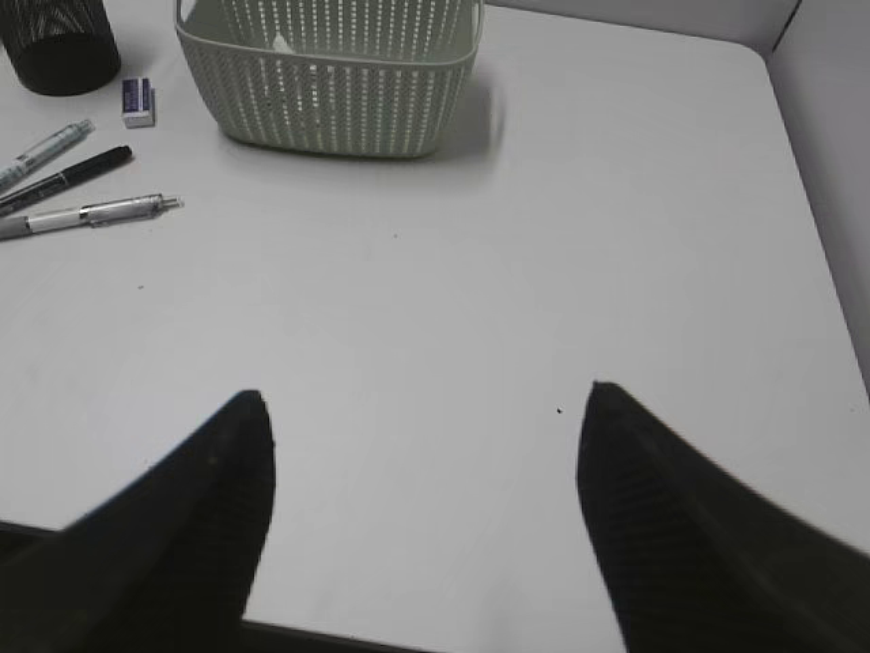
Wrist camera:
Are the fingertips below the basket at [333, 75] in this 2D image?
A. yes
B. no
A

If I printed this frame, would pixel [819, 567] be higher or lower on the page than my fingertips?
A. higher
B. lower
B

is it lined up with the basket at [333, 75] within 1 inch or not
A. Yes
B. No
B

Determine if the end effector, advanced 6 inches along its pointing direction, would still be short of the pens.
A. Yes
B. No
A

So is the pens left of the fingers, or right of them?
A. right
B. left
B

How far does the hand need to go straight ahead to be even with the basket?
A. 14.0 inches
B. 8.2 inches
A

